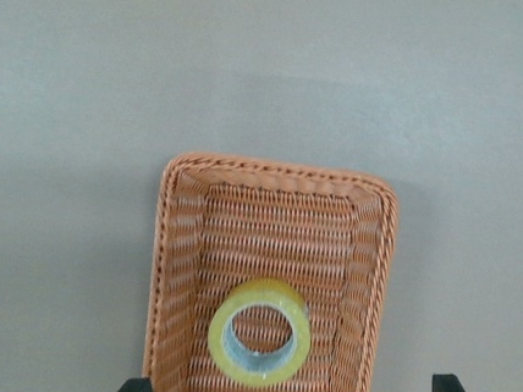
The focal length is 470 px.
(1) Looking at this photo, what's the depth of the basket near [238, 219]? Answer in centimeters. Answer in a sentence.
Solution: Along the camera's viewing axis, the basket near [238, 219] is 53.6 cm out.
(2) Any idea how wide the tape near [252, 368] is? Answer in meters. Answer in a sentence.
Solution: The breadth of the tape near [252, 368] is about 0.112 m.
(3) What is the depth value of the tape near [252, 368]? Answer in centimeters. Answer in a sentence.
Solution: Seen from the camera, the tape near [252, 368] lies at a depth of 53.9 cm.
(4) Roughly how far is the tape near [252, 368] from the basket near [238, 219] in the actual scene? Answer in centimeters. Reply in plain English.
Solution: Straight-line distance, the tape near [252, 368] to the basket near [238, 219]: 17.1 cm.
